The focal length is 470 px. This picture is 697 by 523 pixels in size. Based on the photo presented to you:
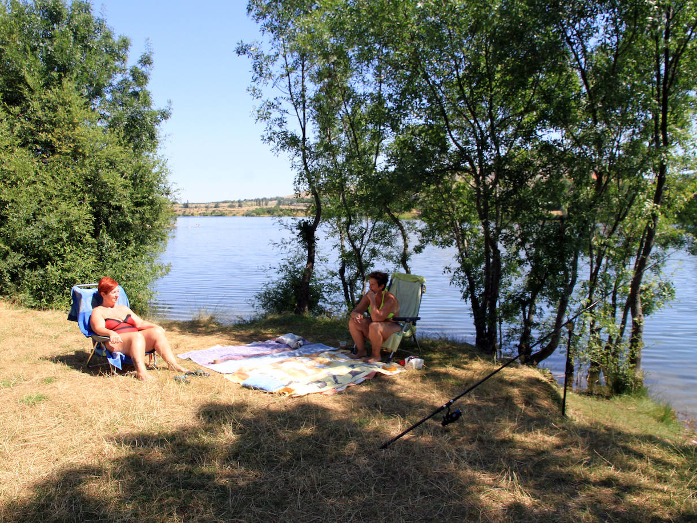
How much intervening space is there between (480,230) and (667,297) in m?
2.55

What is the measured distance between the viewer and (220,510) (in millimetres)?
2326

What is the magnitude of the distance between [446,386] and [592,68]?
407cm

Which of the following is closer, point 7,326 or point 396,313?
point 396,313

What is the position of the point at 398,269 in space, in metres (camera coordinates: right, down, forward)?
(0.96, 0.15, 8.96)

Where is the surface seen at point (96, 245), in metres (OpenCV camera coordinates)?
(-5.04, -0.31, 9.28)

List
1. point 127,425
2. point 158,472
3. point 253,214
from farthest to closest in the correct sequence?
1. point 253,214
2. point 127,425
3. point 158,472

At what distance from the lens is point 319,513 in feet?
7.77

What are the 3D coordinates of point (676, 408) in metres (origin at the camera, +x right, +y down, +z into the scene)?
(4.14, 1.86, 5.92)

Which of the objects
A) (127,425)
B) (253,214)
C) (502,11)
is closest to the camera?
(127,425)

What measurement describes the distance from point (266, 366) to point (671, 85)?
5.61 metres

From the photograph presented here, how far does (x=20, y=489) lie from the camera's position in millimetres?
2392

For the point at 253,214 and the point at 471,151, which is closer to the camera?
the point at 471,151

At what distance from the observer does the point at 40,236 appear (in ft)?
26.7

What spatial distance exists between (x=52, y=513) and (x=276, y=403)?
1716 millimetres

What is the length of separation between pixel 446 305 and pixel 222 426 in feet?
32.3

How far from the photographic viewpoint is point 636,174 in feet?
16.1

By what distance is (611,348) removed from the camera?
551 cm

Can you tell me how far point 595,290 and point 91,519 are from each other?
565 centimetres

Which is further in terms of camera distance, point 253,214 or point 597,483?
point 253,214

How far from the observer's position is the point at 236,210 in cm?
7066

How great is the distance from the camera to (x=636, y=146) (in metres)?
5.00

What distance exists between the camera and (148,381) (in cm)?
400
